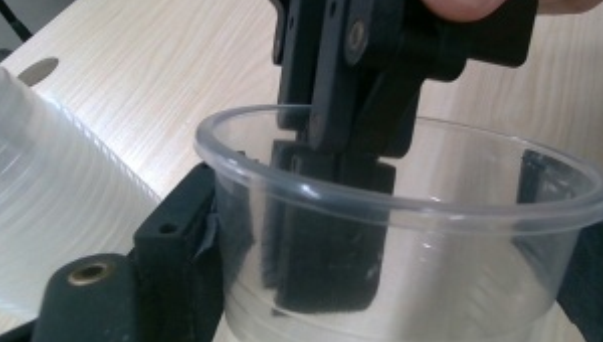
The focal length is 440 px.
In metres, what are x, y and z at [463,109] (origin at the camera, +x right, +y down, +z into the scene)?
(0.085, -0.032, 0.222)

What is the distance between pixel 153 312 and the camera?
0.242ft

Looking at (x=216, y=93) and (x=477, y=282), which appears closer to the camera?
(x=477, y=282)

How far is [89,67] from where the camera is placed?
1.342 feet

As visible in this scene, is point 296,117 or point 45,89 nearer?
point 296,117

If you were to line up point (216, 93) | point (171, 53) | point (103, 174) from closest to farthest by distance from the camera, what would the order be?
point (103, 174) → point (216, 93) → point (171, 53)

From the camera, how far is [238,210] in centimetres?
6.8

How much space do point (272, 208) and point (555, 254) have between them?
0.141 feet

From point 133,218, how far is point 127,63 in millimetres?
247

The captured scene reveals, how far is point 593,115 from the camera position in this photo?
191mm

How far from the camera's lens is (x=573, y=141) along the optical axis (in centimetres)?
18.7

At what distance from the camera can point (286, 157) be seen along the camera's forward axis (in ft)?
0.32

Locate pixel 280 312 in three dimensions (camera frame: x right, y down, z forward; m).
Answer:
(-0.003, 0.022, 0.068)

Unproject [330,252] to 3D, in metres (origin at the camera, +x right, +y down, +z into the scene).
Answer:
(0.004, 0.011, 0.061)

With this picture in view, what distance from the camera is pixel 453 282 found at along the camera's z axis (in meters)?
0.06

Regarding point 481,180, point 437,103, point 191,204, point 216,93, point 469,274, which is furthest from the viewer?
point 216,93

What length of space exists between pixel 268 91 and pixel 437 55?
0.21 m

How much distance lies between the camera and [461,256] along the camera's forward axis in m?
0.06

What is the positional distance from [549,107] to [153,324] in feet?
0.66

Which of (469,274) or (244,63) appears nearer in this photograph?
(469,274)

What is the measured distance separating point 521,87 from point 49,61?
17.27 inches

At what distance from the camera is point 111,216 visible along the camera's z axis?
175 mm
